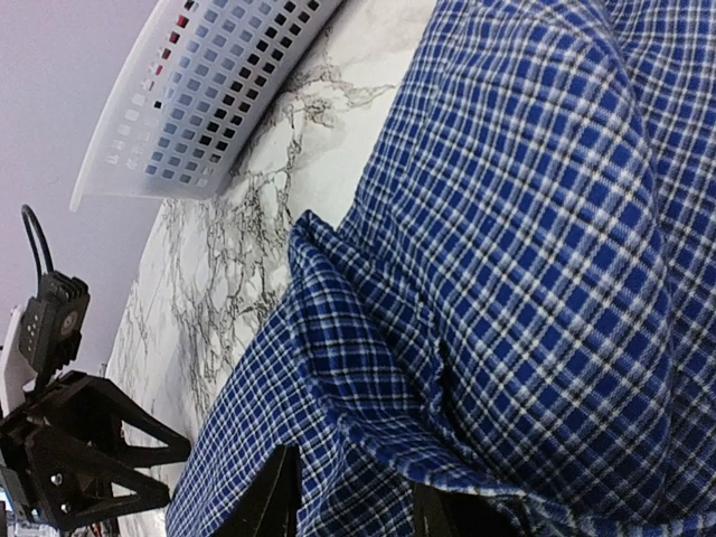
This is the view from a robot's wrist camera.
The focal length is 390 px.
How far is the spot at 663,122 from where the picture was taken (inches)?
The depth is 2.7 inches.
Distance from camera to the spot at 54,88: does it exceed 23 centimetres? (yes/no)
yes
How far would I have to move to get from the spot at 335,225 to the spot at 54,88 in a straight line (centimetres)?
I'd say 48.1 centimetres.
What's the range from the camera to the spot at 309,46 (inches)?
I'd estimate 9.8 inches.
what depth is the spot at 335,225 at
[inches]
6.5 inches.
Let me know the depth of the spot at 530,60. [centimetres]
Maybe 7.3 centimetres.
